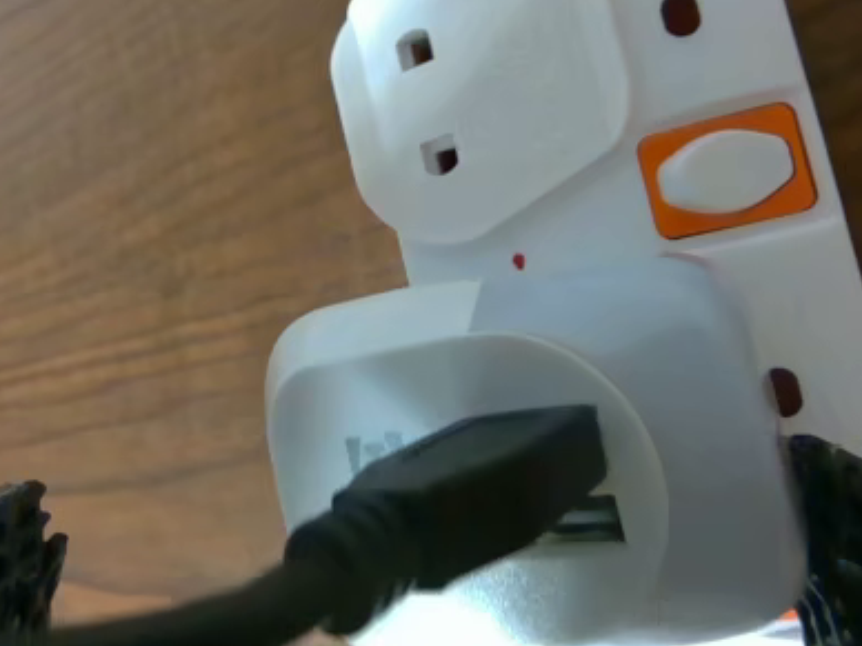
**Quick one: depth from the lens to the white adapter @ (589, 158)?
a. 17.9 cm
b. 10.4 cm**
b. 10.4 cm

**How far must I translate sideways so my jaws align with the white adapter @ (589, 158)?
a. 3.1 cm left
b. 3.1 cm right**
b. 3.1 cm right

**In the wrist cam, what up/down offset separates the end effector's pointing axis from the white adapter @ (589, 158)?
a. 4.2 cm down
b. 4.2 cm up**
b. 4.2 cm up

